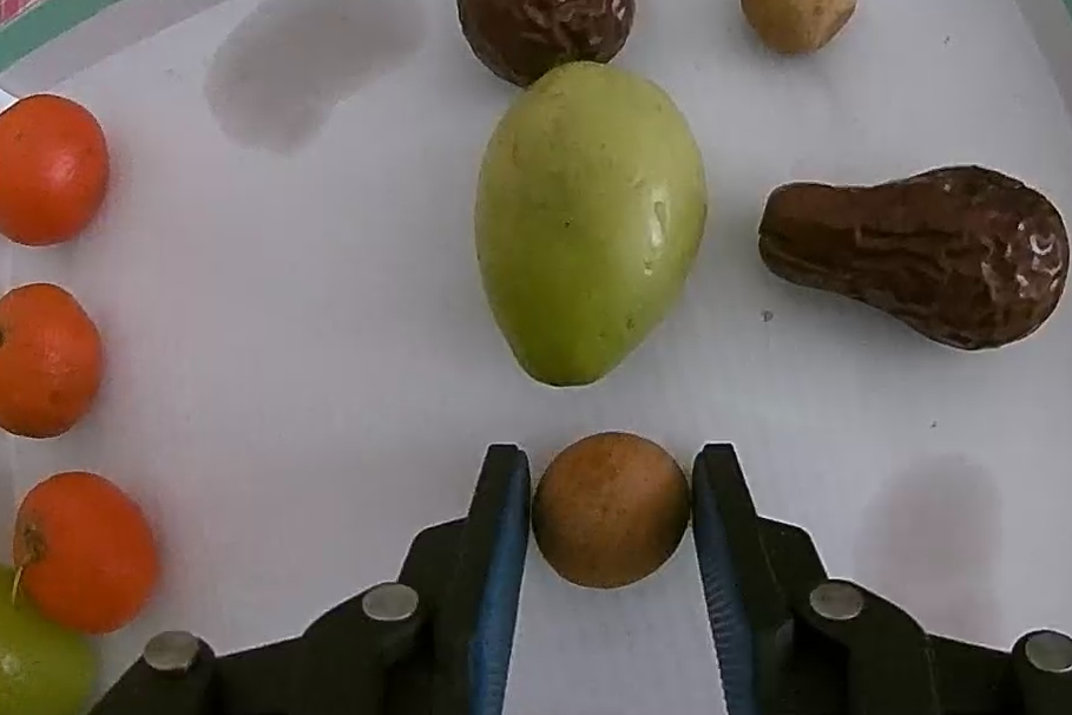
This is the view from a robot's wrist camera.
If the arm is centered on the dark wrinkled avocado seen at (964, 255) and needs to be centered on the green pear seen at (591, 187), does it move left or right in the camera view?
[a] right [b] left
[b] left
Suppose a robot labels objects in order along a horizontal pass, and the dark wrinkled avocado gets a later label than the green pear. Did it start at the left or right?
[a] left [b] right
[a] left
